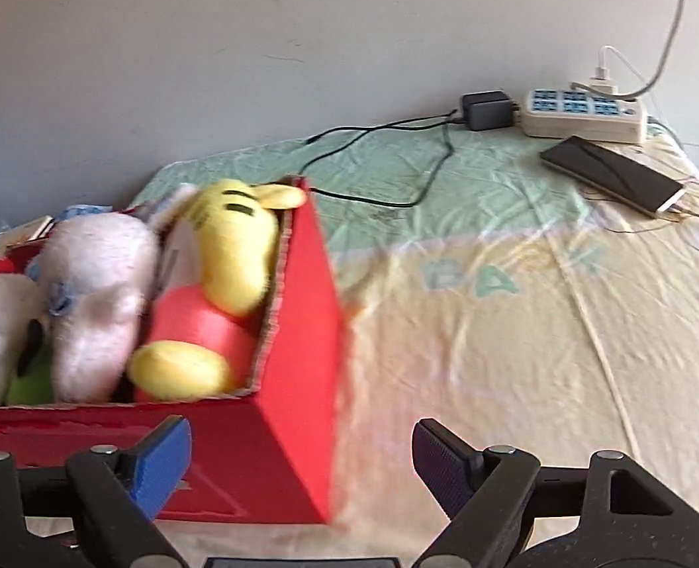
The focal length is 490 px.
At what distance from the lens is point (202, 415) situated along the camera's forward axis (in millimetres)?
202

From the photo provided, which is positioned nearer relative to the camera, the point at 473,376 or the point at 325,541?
the point at 325,541

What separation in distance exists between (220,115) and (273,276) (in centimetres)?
54.9

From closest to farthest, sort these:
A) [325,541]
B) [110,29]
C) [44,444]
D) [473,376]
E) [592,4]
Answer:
[44,444] < [325,541] < [473,376] < [592,4] < [110,29]

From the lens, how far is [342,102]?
691mm

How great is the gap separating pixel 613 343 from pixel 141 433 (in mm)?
319

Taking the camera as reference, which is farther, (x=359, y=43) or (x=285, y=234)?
(x=359, y=43)

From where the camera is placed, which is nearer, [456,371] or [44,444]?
[44,444]

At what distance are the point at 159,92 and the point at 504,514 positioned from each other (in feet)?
2.562

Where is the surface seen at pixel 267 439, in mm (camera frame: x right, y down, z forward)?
(-36, 70, 213)

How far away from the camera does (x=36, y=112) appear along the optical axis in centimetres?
71.6

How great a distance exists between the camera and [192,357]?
200 mm

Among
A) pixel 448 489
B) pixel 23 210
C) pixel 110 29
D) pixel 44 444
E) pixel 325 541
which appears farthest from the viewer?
pixel 23 210

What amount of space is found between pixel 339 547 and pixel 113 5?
0.756m

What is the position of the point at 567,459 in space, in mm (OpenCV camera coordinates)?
(137, 106, 271)

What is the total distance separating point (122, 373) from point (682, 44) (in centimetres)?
80.4

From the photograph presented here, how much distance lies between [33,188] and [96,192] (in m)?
0.156

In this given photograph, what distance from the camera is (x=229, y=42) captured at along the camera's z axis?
642 millimetres

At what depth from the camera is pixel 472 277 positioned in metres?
0.415

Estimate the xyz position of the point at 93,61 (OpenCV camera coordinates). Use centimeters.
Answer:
(-40.3, -36.4, 66.0)

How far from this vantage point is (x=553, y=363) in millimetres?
330

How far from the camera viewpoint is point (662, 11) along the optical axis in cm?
52.5

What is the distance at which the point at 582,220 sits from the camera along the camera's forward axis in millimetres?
443
